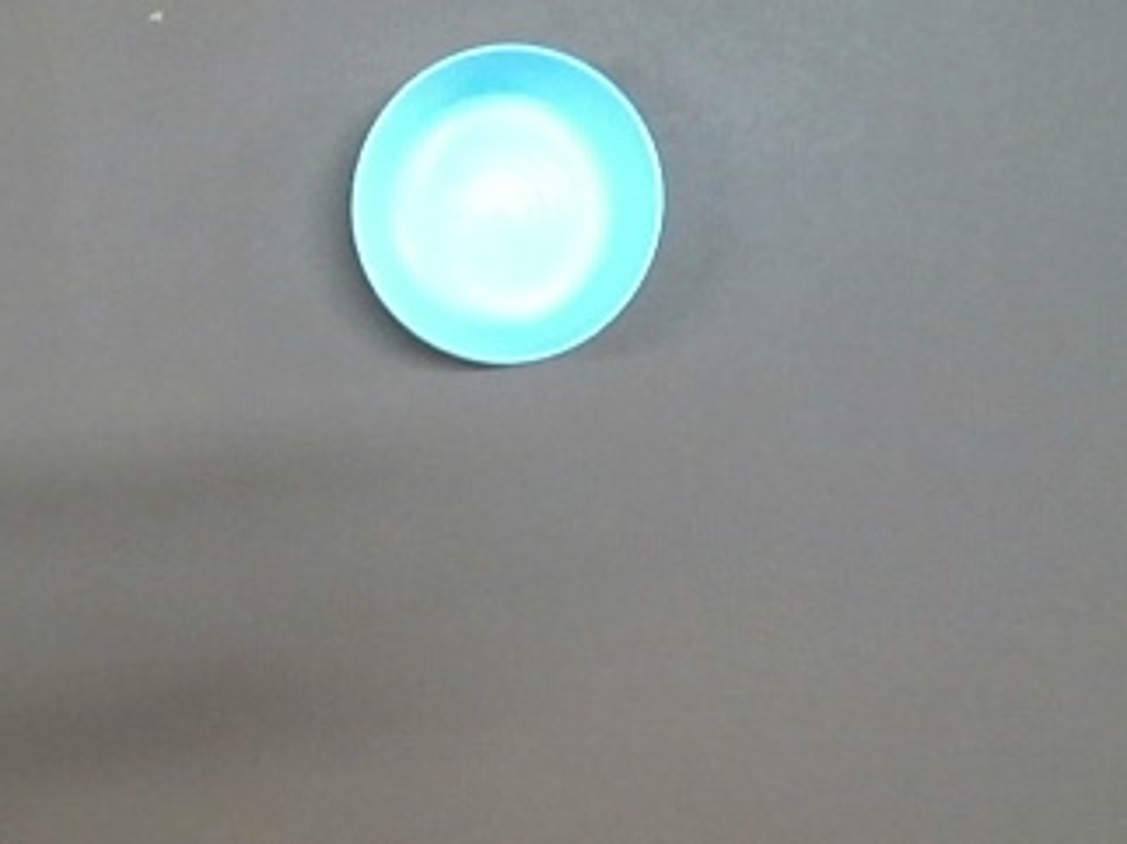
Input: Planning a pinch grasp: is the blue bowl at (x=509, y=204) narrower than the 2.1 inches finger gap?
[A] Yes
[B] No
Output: B
